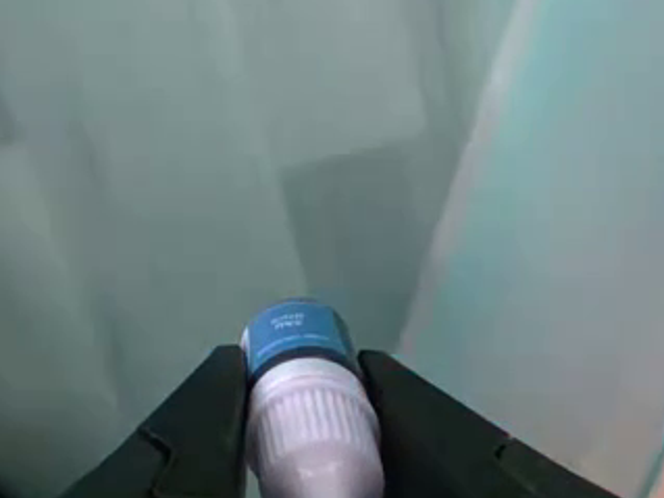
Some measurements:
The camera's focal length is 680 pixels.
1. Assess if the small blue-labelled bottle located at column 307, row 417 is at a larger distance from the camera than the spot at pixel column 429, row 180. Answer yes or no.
no
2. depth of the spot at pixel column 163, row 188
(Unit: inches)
Close to 5.0 inches.
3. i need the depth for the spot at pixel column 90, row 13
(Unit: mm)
Close to 119 millimetres.
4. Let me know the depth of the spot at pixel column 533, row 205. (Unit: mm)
Depth: 137 millimetres.
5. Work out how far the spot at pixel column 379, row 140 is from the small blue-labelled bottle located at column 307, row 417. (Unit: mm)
Best guess: 65 millimetres.
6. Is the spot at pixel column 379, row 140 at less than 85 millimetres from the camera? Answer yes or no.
no
